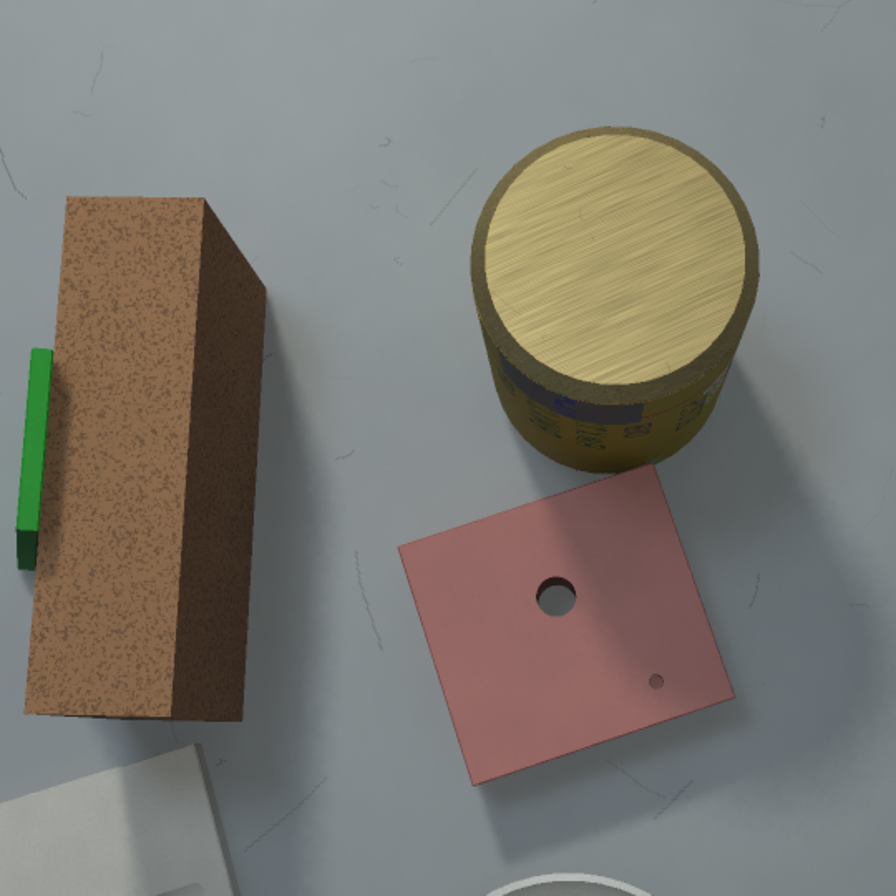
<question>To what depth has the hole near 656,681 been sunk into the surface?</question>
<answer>0.5 cm</answer>
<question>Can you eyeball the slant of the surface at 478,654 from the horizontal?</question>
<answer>0°</answer>
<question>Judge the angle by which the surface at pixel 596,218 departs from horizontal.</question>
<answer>0°</answer>
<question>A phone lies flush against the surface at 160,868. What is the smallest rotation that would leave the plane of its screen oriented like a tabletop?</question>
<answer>0°</answer>
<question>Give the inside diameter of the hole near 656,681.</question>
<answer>0.4 cm</answer>
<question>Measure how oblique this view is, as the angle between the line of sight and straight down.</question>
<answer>12°</answer>
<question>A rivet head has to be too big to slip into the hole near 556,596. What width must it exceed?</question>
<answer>1.2 cm</answer>
